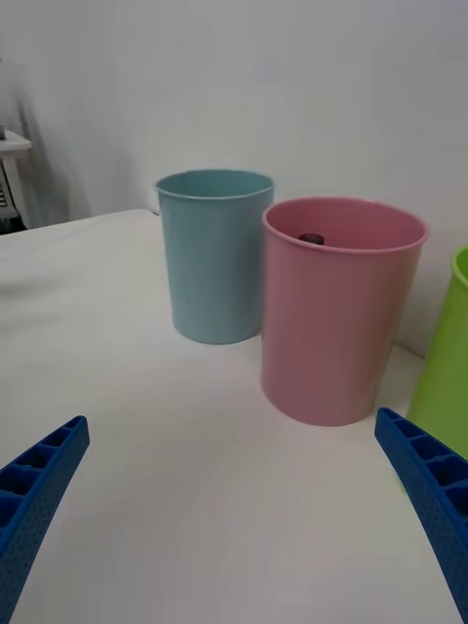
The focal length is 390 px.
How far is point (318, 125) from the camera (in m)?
0.561
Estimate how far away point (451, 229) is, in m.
0.463
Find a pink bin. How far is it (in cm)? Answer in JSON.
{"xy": [336, 317], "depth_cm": 36.0}
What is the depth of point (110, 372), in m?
0.523
